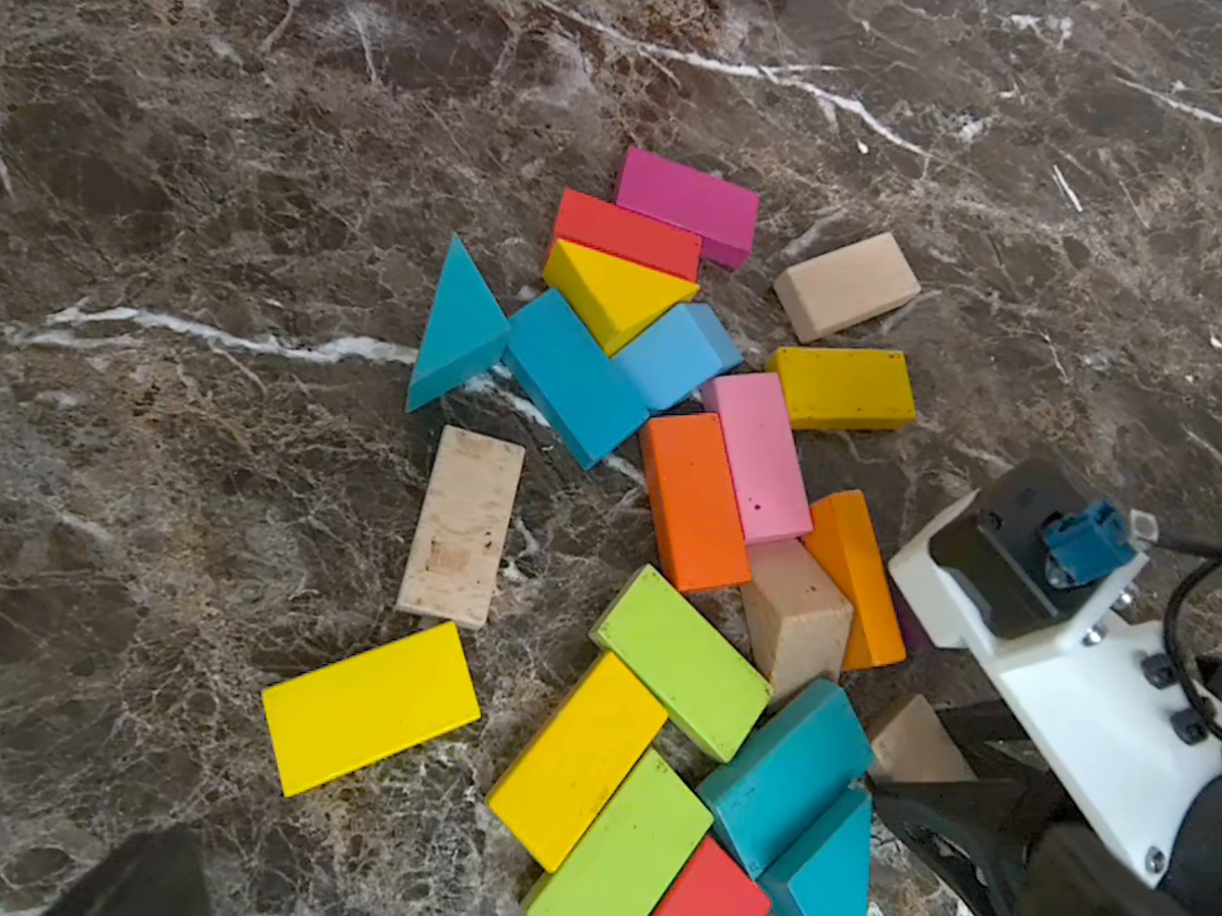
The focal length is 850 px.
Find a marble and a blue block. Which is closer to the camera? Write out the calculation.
Marble: at (19, 494), depth ≈ 26.6 cm
Blue block: at (593, 409), depth ≈ 31.2 cm
Compare the depths: 26.6 < 31.2
Answer: marble
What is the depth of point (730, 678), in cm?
29.4
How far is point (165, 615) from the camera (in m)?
0.27
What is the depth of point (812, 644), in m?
0.30
